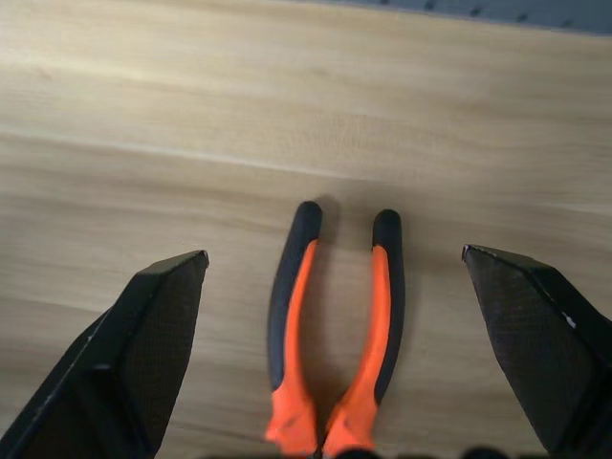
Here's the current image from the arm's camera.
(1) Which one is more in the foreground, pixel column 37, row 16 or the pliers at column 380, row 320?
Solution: the pliers at column 380, row 320
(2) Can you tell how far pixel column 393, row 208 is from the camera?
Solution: approximately 18.2 cm
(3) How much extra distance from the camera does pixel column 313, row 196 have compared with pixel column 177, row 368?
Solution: approximately 10.2 cm
